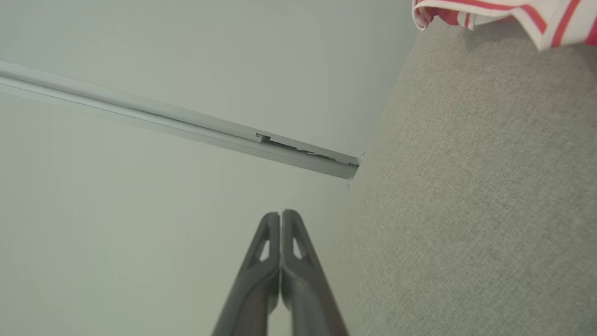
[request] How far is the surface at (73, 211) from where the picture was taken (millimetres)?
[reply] 778
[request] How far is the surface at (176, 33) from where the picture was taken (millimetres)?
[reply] 632
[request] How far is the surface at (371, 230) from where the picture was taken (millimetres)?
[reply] 327
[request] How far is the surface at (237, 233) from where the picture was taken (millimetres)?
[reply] 849
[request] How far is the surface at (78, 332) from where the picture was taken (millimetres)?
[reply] 956
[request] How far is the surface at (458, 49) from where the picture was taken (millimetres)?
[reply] 282
